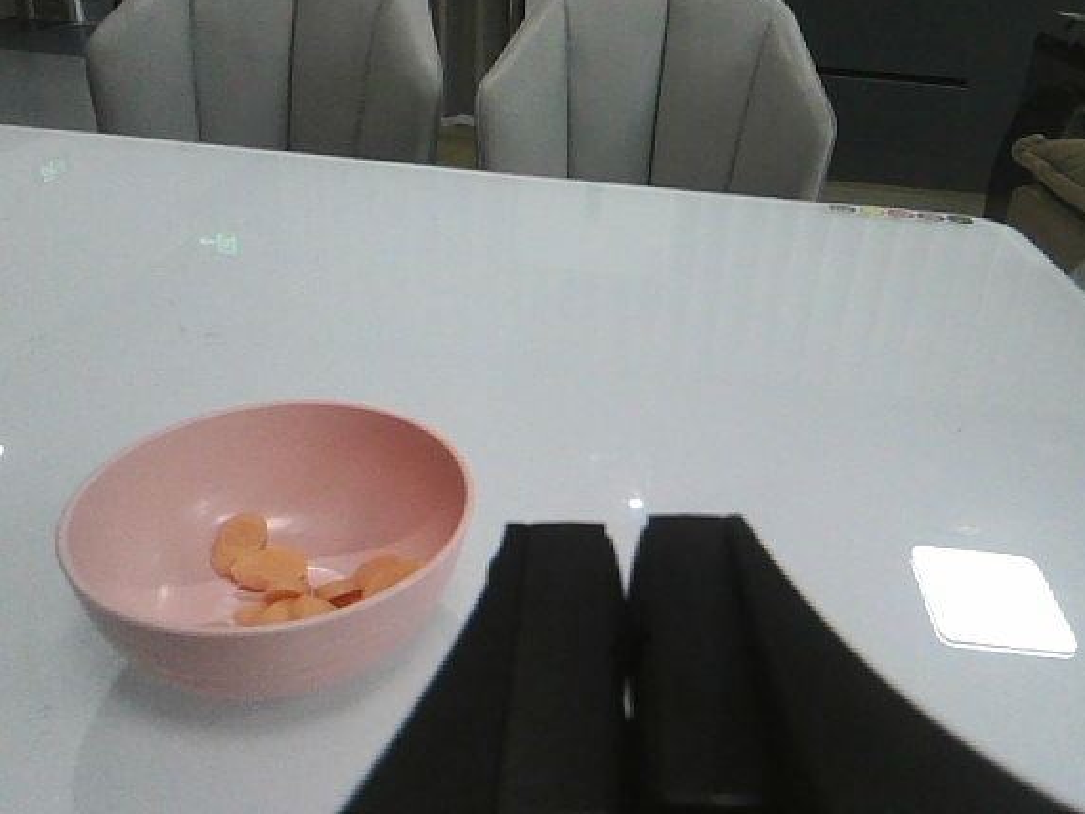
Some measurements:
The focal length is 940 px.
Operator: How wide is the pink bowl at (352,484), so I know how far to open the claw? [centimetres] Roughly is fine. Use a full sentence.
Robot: The real width of the pink bowl at (352,484) is roughly 13 cm.
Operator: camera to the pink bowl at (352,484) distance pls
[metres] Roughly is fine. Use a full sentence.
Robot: From the viewpoint of this photo, the pink bowl at (352,484) is 0.39 m away.
